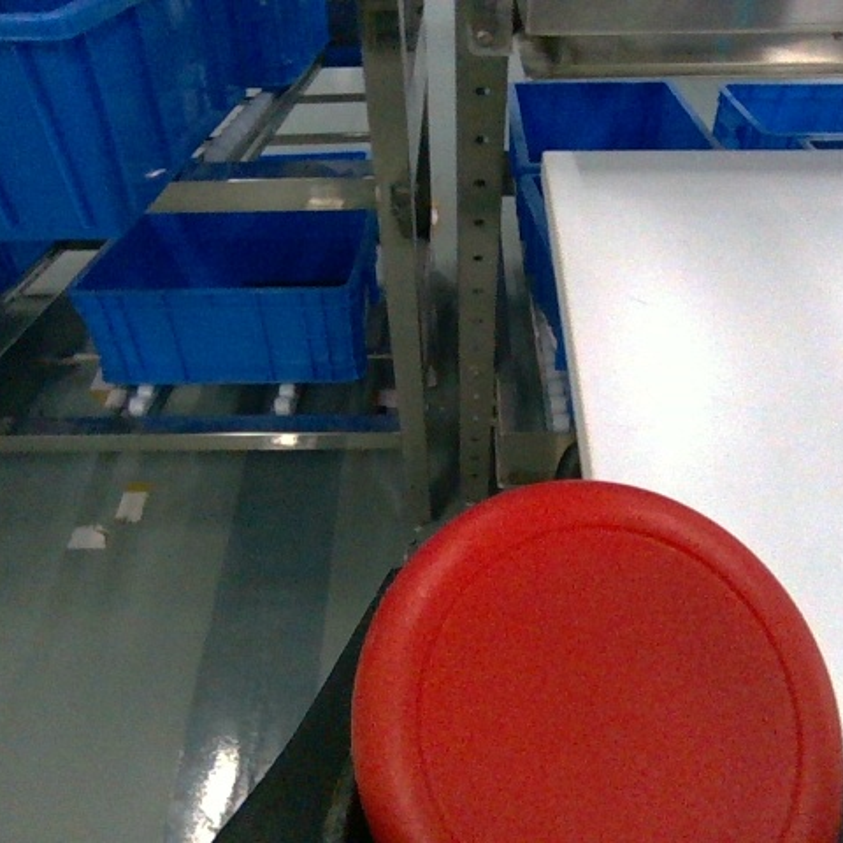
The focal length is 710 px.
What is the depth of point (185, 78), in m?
0.715
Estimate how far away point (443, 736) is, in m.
0.061
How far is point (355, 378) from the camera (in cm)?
111.1
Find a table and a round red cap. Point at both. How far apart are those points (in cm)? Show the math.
Table: at (789, 403), depth ≈ 43.5 cm
Round red cap: at (596, 675), depth ≈ 6.3 cm
Difference across the image ≈ 19.7 cm
Depth difference = 43.5 − 6.3 = 37.2 cm
Total distance = √(difference across the image² + depth difference²) = √(19.7² + 37.2²) = 42.1 cm
